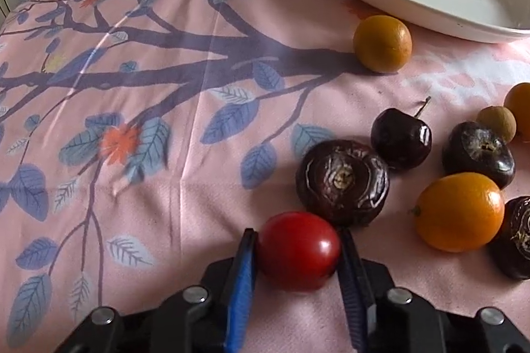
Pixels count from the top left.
The estimated width of the cherry tomato near (298, 250) is 1.2 inches.
The range from the camera to the cherry tomato near (298, 250) is 4.0 inches.
